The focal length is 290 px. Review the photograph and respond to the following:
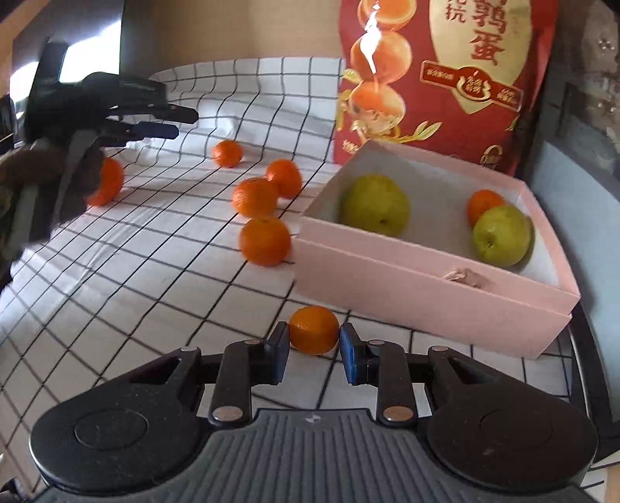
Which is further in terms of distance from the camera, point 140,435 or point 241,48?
point 241,48

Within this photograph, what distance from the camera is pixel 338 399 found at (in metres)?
0.156

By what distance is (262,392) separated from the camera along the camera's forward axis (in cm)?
15.8

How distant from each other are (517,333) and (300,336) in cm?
15.0

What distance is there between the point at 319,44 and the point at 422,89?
0.207m

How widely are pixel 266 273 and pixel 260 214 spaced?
2.90 inches

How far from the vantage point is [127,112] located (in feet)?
0.600

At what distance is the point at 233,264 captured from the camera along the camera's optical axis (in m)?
0.243

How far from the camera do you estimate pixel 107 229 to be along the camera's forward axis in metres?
0.281

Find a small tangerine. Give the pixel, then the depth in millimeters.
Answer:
(314, 330), 134 millimeters

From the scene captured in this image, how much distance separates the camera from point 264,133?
0.413m

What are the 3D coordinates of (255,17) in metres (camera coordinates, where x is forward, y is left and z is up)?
(0.349, 0.097, 0.411)

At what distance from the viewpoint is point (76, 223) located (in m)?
0.294

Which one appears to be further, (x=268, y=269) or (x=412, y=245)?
(x=268, y=269)

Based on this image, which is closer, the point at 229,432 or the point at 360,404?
the point at 229,432

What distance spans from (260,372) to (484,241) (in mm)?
228

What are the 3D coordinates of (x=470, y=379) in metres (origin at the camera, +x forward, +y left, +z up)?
(0.071, -0.046, -0.035)

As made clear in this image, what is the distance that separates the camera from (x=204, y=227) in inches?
11.25
